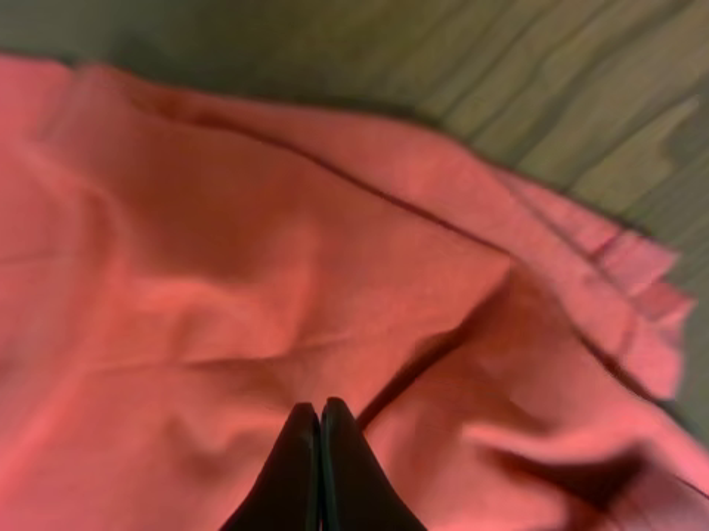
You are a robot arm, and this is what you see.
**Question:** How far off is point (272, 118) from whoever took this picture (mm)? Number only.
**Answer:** 170

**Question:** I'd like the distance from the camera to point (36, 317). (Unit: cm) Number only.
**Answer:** 16.6

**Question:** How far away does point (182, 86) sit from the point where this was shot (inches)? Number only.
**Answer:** 6.6

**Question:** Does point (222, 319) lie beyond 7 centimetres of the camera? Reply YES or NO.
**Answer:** YES

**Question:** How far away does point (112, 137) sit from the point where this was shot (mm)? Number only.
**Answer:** 166

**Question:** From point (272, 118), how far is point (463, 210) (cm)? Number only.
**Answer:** 7.6

